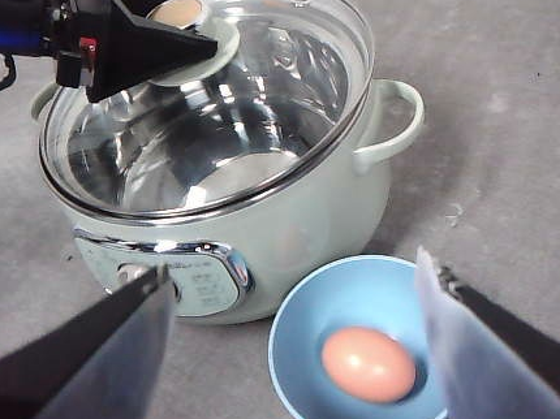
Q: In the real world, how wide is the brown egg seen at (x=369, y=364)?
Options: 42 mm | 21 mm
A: 42 mm
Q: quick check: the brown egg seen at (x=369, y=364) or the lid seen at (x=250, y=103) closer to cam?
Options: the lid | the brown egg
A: the brown egg
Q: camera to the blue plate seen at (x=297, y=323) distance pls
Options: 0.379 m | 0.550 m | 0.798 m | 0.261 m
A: 0.379 m
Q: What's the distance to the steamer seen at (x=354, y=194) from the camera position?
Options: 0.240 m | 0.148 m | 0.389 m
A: 0.389 m
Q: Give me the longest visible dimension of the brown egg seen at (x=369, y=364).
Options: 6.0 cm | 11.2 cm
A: 6.0 cm
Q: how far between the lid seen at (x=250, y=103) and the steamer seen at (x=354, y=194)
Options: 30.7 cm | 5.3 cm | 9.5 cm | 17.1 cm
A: 17.1 cm
